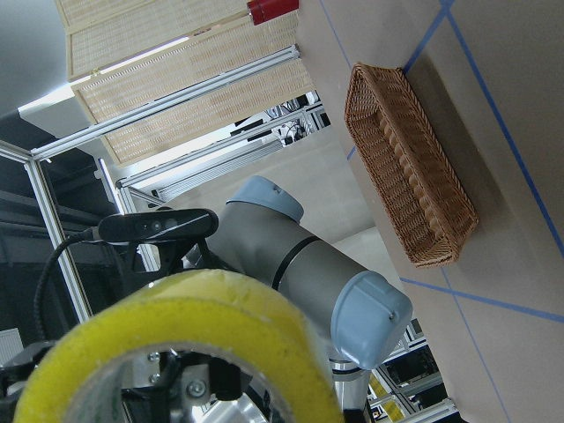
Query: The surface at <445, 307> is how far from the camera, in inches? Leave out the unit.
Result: 35.8
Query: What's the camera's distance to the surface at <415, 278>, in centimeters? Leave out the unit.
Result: 104.8
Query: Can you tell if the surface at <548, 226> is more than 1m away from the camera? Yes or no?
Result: No
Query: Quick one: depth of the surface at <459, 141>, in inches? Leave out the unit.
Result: 22.5
